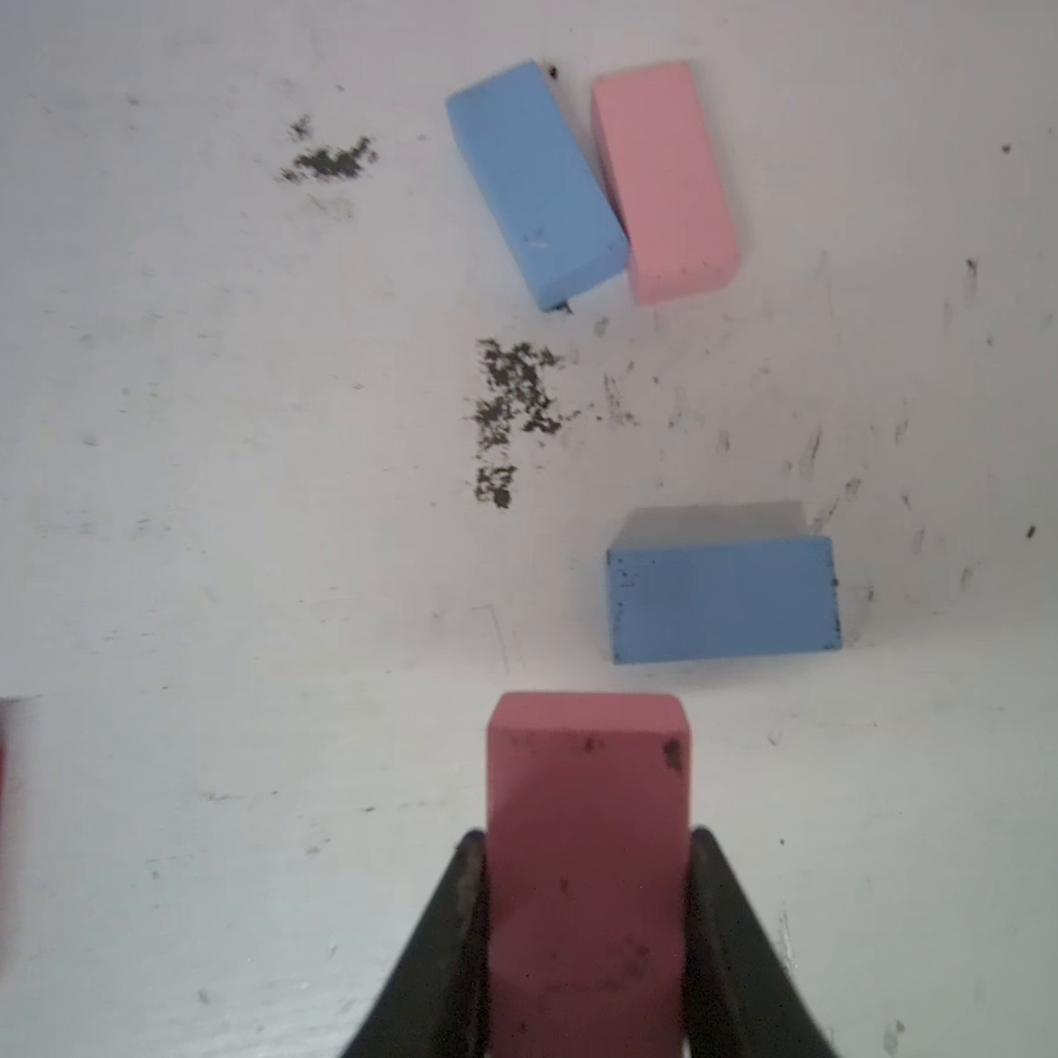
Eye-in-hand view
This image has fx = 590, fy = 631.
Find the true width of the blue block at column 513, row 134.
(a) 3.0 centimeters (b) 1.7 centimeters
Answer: a
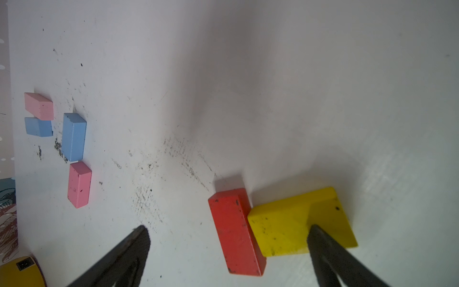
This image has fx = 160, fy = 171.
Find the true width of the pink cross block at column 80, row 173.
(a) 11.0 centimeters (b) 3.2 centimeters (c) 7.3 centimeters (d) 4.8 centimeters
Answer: b
